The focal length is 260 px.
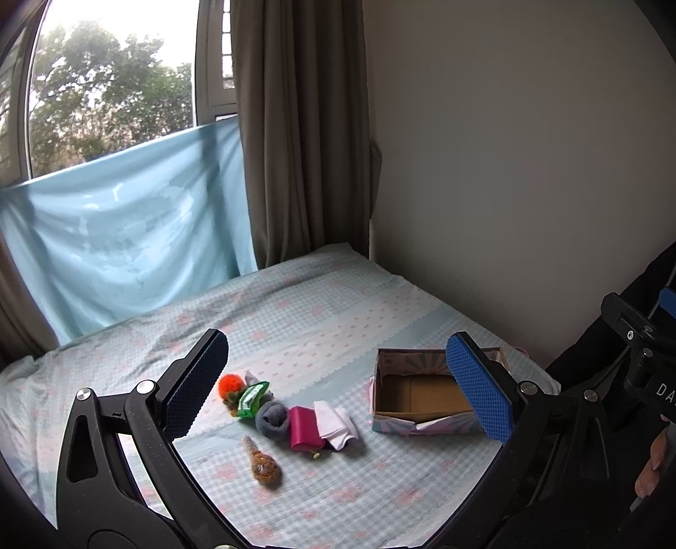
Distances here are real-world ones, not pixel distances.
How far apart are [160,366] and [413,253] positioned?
1020 mm

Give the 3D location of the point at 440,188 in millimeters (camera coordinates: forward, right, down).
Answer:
(813, 352, -263)

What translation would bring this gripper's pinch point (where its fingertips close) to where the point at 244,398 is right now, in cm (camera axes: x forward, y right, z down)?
(41.4, -22.5, 29.0)

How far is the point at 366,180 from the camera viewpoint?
1.086 meters

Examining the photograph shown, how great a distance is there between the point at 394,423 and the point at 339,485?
18.4 centimetres

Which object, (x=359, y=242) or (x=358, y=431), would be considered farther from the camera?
(x=359, y=242)

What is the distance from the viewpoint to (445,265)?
2.952 feet

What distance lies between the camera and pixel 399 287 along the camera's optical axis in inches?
40.81

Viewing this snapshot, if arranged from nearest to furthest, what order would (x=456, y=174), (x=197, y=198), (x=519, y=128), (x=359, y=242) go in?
(x=519, y=128), (x=456, y=174), (x=197, y=198), (x=359, y=242)

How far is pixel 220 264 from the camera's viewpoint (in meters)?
1.070

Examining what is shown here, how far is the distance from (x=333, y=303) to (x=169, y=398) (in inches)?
34.99

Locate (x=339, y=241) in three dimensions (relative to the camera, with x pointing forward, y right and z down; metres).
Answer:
(1.227, 0.010, -0.112)

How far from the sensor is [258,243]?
1011 mm

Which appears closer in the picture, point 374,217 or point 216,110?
point 216,110

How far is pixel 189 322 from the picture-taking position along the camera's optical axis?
800mm

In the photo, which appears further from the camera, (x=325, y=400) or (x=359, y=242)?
(x=359, y=242)

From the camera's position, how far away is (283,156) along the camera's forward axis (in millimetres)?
859

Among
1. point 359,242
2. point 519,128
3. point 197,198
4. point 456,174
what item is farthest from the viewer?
point 359,242

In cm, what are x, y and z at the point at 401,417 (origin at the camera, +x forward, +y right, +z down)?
(45.5, 13.3, 31.3)

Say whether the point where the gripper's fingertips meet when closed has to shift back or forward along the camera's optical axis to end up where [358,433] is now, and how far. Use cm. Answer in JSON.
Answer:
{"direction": "forward", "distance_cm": 38.3}

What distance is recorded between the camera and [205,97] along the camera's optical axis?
2.636 ft

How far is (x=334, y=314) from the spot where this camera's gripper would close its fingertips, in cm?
78.8

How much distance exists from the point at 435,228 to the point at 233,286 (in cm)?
78.7

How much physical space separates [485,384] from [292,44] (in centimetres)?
106.7

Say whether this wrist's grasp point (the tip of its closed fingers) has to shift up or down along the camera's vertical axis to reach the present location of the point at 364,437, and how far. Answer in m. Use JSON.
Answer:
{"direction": "down", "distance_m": 0.363}

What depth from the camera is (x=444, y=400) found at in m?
0.551

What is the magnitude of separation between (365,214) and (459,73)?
0.735m
